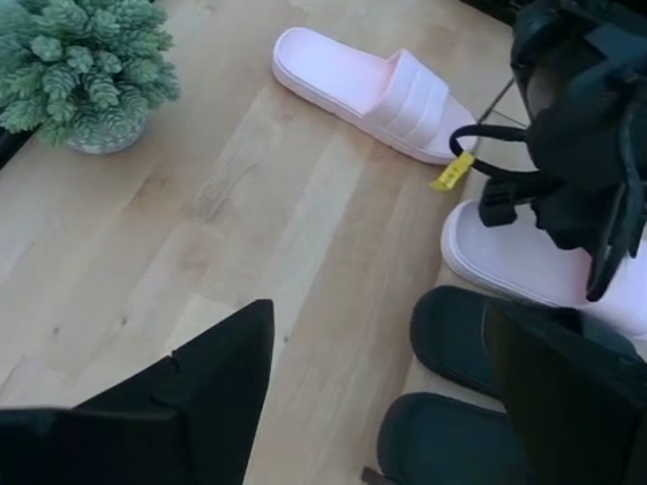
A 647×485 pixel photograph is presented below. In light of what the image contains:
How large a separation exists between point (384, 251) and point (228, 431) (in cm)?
38.6

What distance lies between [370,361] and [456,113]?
0.297 meters

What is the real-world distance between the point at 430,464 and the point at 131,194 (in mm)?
352

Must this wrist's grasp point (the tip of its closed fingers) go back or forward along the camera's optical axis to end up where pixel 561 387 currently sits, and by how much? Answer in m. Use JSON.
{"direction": "back", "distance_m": 0.036}

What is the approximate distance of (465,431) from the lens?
1.074 ft

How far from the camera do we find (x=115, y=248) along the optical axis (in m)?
0.401

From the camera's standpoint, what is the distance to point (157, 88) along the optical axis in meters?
0.377

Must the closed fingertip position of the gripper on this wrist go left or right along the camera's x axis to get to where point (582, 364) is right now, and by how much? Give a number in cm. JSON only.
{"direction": "right", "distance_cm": 2.7}

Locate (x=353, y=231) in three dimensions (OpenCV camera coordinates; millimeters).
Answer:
(32, -12, 454)

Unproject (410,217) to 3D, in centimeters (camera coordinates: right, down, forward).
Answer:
(9.5, -2.7, 47.3)

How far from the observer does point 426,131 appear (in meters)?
0.463

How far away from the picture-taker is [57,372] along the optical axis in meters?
0.356

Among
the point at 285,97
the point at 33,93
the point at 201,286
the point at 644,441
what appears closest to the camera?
the point at 644,441

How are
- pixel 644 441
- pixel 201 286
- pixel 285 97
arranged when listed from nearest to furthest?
pixel 644 441, pixel 201 286, pixel 285 97

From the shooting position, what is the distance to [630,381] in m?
0.063

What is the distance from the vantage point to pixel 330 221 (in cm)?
45.4

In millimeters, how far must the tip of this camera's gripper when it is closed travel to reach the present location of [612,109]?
196

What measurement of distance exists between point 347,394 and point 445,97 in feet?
1.080

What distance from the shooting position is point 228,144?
464 mm

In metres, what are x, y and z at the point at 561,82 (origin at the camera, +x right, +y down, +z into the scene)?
(0.127, -0.085, 0.226)

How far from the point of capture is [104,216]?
410 millimetres

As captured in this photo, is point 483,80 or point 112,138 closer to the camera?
point 112,138

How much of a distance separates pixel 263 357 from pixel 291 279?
328 millimetres

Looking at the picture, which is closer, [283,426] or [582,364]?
[582,364]

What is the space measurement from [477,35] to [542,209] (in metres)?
0.407

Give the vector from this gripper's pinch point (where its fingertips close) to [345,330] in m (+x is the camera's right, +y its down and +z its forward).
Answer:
(0.006, 0.063, 0.304)

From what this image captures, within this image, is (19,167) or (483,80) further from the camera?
(483,80)
